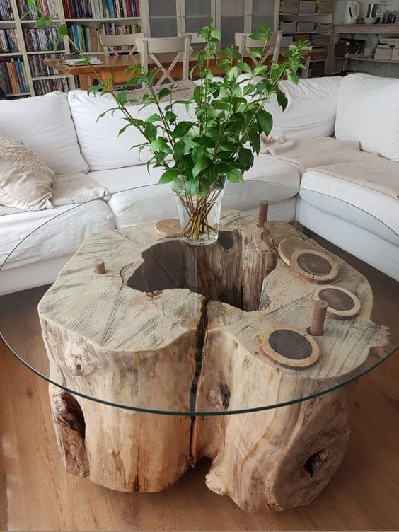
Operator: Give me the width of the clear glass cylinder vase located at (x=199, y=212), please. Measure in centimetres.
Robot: 10.9 cm
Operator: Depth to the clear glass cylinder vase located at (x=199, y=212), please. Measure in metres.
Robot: 1.630 m
